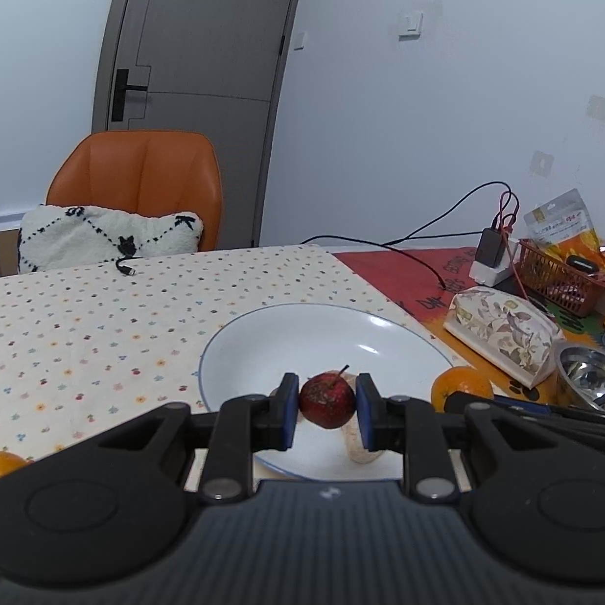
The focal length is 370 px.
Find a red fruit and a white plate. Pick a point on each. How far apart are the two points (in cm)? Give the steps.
Red fruit: at (326, 398), depth ≈ 13.2 cm
White plate: at (307, 340), depth ≈ 33.2 cm
Offset in the image plane ≈ 1.9 cm
Depth offset = 33.2 - 13.2 = 20.0 cm
Distance = sqrt(offset in the image plane^2 + depth offset^2) = sqrt(1.9^2 + 20.0^2) = 20.1 cm
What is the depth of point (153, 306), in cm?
36.6
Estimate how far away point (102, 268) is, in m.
0.419
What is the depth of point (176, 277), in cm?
43.4
